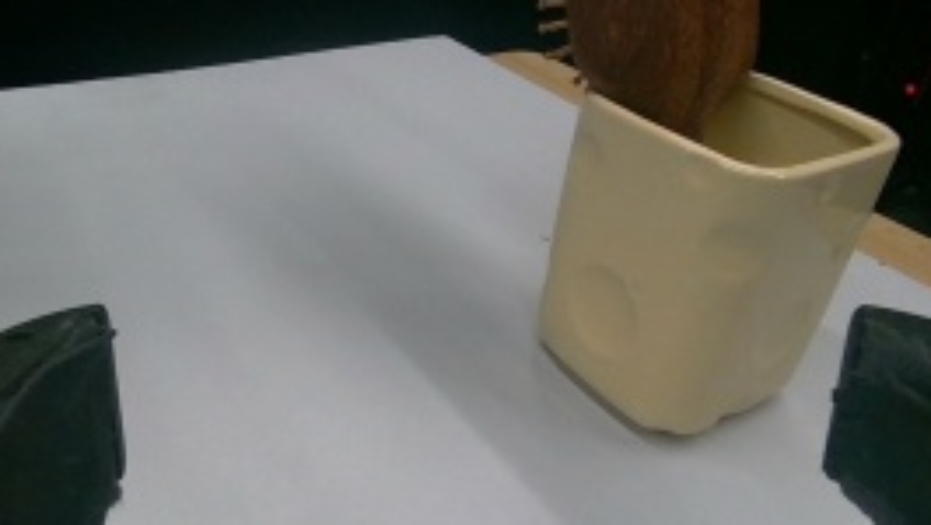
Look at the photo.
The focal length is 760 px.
If I add a logo on one half, which half makes it overlap the cream square cup at (x=705, y=229), right or left?
Answer: right
If a curtain were drawn across the photo starting from the right edge, would the cream square cup at (x=705, y=229) be hidden before the centre is?
Answer: yes
